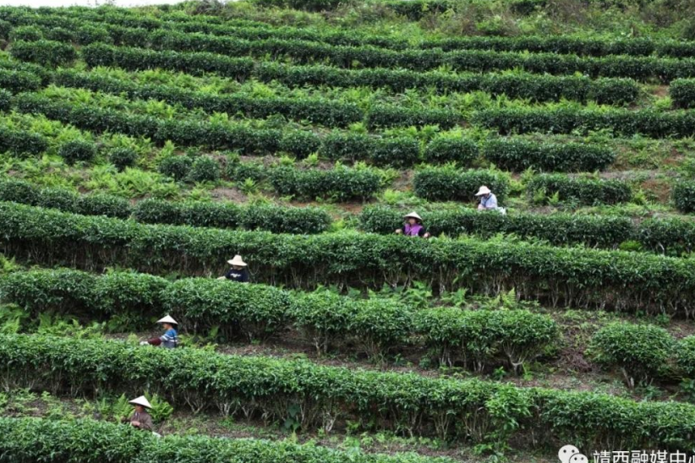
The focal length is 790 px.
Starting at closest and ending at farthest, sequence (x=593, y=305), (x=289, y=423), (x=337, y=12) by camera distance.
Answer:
(x=289, y=423) < (x=593, y=305) < (x=337, y=12)

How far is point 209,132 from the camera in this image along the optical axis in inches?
870

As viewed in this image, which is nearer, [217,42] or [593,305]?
[593,305]

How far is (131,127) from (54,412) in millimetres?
11841

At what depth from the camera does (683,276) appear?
14.1 meters

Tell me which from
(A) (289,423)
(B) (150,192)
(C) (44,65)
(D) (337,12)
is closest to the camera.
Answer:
(A) (289,423)

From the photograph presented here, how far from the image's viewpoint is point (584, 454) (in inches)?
443

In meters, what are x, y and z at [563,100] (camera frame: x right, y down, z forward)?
(6.57, -4.00, 24.05)

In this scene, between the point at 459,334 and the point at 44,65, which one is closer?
the point at 459,334

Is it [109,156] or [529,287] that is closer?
[529,287]

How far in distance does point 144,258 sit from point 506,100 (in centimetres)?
1274

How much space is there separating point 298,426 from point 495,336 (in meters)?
3.55

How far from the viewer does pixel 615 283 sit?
14532mm

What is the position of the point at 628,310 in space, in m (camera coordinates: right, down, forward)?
(5.26, 1.48, 14.74)

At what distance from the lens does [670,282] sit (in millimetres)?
14185

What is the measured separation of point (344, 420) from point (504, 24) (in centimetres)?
2168

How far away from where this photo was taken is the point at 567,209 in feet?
59.3

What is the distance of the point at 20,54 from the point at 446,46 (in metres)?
15.0

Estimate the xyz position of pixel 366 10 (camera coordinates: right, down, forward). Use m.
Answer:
(0.83, -9.60, 34.45)

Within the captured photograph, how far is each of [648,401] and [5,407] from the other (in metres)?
10.1

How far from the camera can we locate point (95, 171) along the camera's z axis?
67.0ft

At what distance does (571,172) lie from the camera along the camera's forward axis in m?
20.1

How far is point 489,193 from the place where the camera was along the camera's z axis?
1748 centimetres
